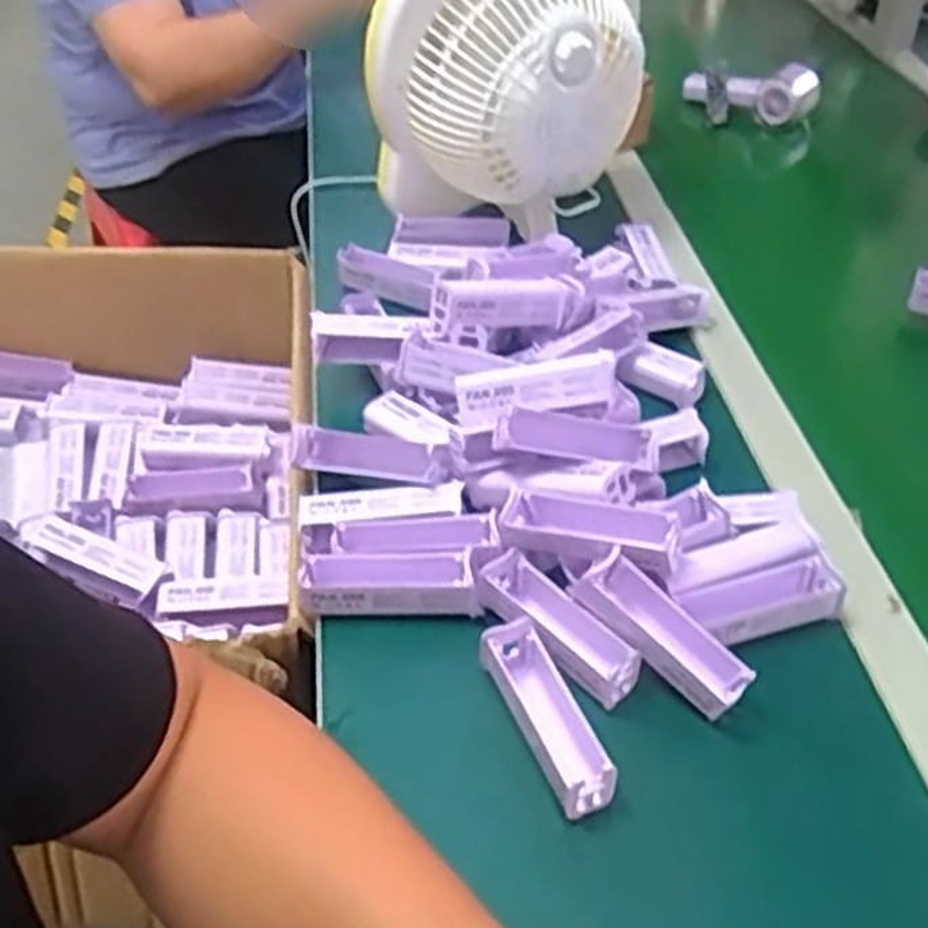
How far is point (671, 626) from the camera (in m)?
0.52
